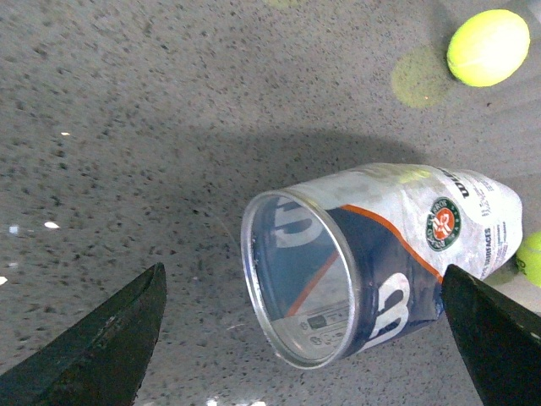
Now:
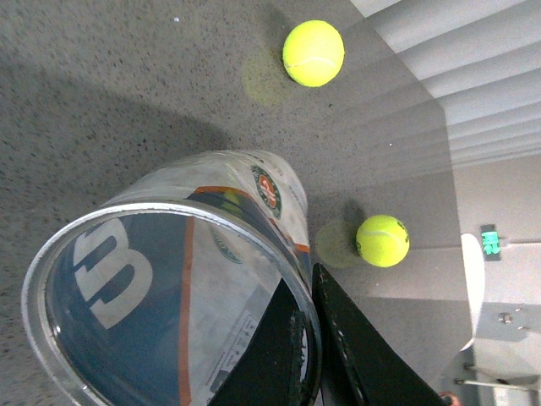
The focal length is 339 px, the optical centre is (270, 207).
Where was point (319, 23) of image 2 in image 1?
[501, 13]
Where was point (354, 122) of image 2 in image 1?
[511, 121]
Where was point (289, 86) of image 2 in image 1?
[452, 87]
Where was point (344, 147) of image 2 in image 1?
[502, 151]
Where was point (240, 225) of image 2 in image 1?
moved
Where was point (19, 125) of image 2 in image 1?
[248, 151]
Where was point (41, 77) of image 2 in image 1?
[261, 101]
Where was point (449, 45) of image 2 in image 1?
out of view
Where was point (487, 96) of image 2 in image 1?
out of view
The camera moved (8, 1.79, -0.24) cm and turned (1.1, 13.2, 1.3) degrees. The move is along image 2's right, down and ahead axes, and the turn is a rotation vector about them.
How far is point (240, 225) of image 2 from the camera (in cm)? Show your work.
In image 1: it moved, so can't triangulate
Depth ≈ 7.4 cm
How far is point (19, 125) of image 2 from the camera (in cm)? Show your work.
In image 1: (248, 151)
Lens distortion: small
With the camera's turn undone = (248, 151) rotated by (-1.1, -13.2, -1.3) degrees = (166, 157)
Parallax in x = 166 − 19 = 147 px
Pixels from centre = 166 − 270 = -104 px
Depth = (focal length × move right − pixels from centre × move ahead) ÷ parallax = (339 × 8 − (-104) × (-0.24)) ÷ 147 = (2712 − 24.96) ÷ 147 = 2687.04 ÷ 147 = 18.3 cm
